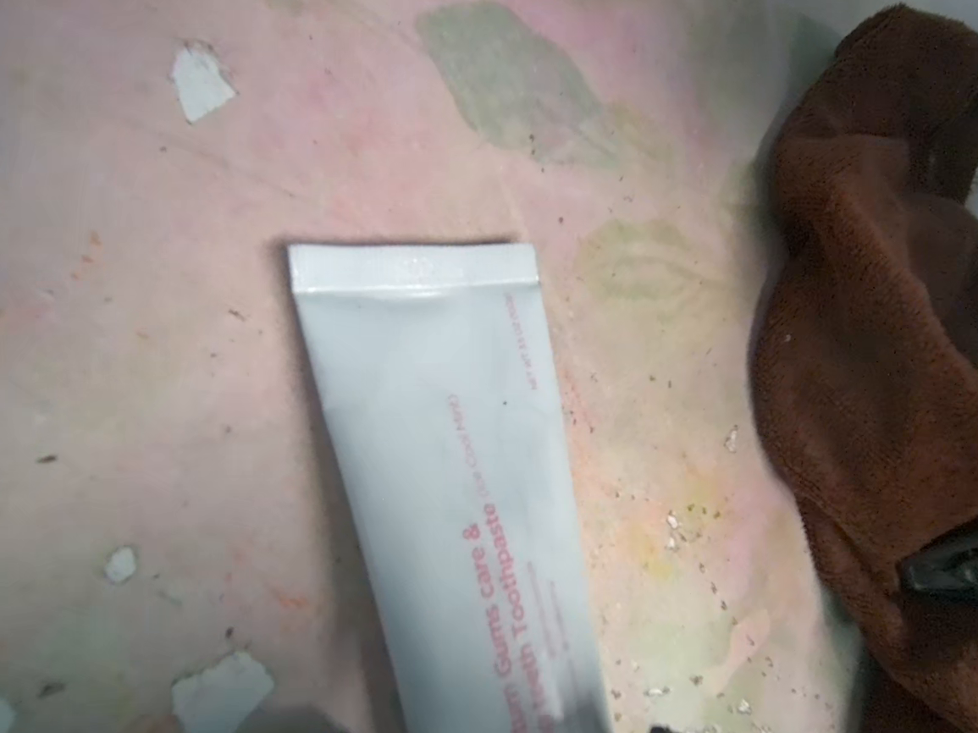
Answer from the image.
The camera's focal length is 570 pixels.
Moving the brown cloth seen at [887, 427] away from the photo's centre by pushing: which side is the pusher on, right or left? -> left
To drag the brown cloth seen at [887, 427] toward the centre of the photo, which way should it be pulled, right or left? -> left
